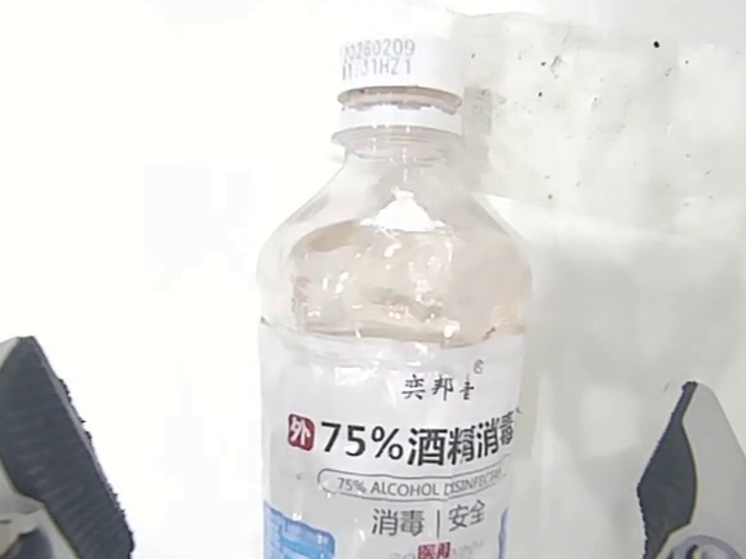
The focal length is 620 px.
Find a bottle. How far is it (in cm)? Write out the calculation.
Pixel: (394, 289)
Edge pixels: (262, 397), (518, 397)
Size in the image = 518 − 262 = 256 px
True size ≈ 5.8 cm
Depth = focal length × true size ÷ size in the image = 620 × 5.8 ÷ 256 = 14.0 cm
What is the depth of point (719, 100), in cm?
15.5
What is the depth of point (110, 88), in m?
0.193
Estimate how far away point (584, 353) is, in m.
0.176
